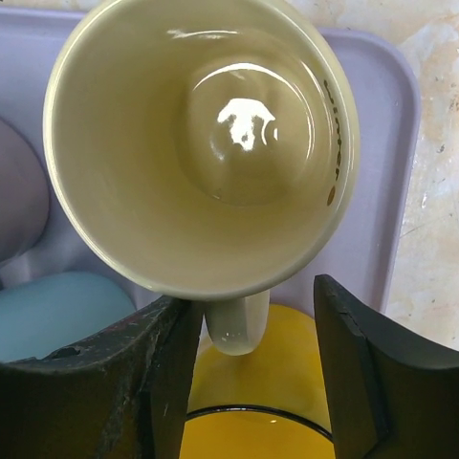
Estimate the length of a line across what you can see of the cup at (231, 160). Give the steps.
Real size ≈ 7.9 cm
Opposite edges: (70, 37), (330, 235)
Size in pixels = √((330 - 70)² + (235 - 37)²) = 327 px
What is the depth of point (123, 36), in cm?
9.5
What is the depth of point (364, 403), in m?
0.077
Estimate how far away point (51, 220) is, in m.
0.204
